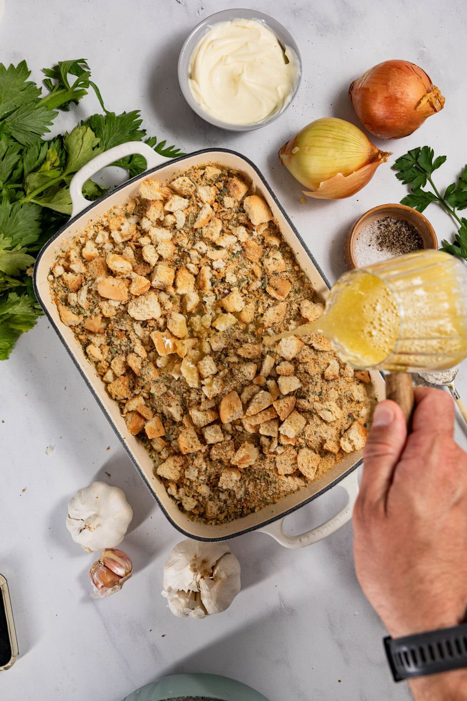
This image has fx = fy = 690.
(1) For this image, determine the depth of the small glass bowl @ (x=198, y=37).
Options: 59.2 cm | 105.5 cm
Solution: 59.2 cm
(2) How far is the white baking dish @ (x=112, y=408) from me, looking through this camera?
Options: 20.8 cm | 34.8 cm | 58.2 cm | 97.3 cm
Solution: 58.2 cm
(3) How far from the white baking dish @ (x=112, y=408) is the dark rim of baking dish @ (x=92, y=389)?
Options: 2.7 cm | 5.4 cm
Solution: 2.7 cm
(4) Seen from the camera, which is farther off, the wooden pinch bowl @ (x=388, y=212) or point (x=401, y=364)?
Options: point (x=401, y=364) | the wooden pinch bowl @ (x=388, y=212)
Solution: the wooden pinch bowl @ (x=388, y=212)
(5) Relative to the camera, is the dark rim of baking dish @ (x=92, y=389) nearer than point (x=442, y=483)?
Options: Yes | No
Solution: No
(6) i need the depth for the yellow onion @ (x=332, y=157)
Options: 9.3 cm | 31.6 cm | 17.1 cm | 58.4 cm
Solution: 58.4 cm
